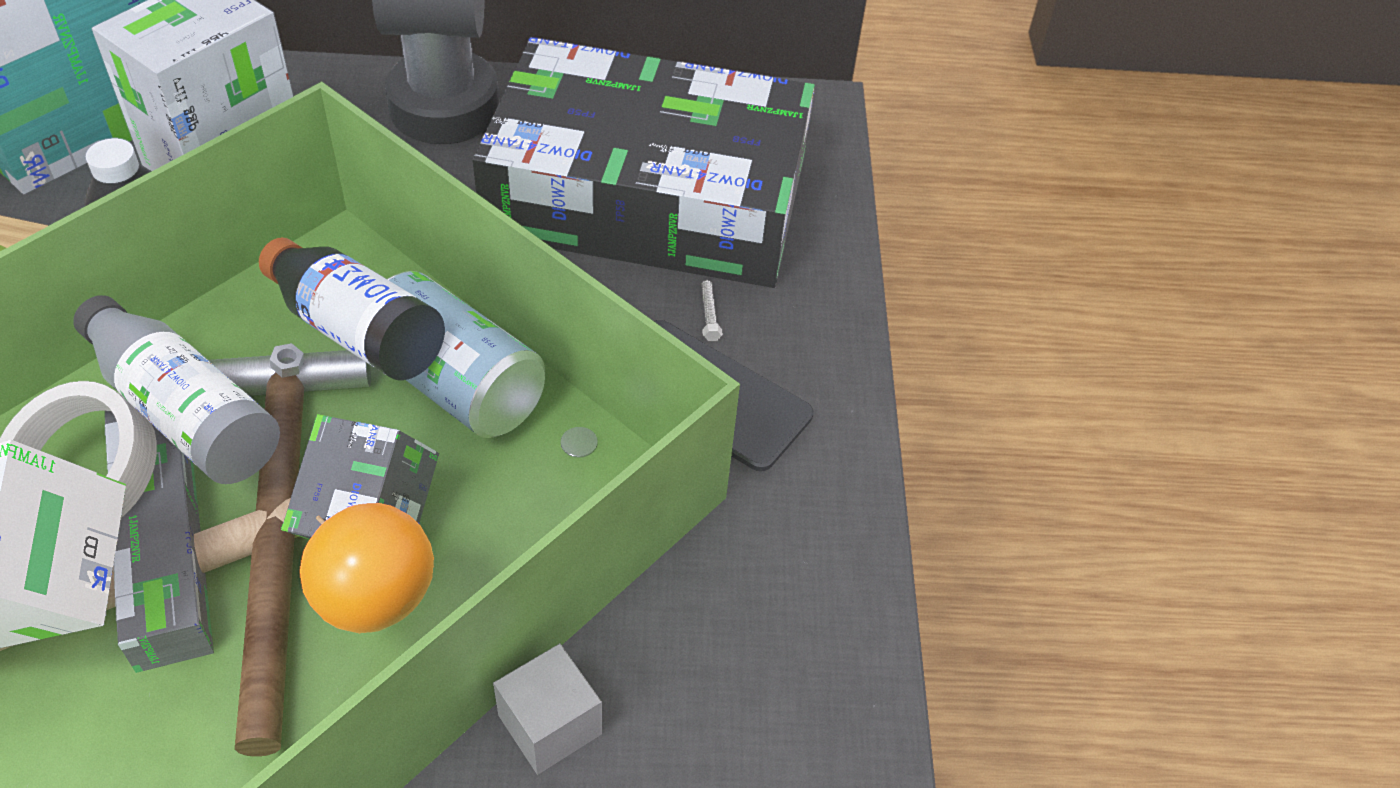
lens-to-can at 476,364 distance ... 81.9 centimeters.
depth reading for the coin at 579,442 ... 87.4 centimeters.
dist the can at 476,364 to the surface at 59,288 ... 28.4 centimeters.
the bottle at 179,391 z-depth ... 75.4 centimeters.
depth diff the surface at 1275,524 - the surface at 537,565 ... 92.5 centimeters.
